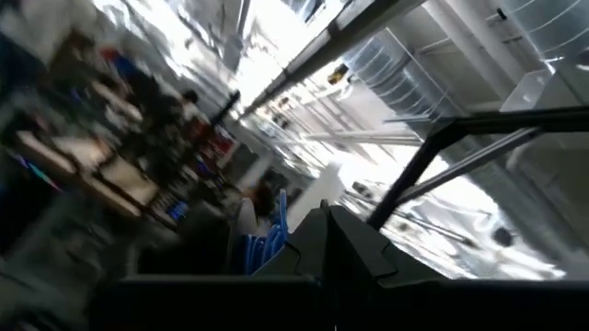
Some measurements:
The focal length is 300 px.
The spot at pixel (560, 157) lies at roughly 213 centimeters from the camera.
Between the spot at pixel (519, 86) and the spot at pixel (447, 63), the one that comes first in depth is the spot at pixel (519, 86).
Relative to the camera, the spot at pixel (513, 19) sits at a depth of 128 centimeters.
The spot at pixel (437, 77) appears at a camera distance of 259 centimeters.
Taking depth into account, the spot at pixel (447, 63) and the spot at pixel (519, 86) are 64 centimeters apart.
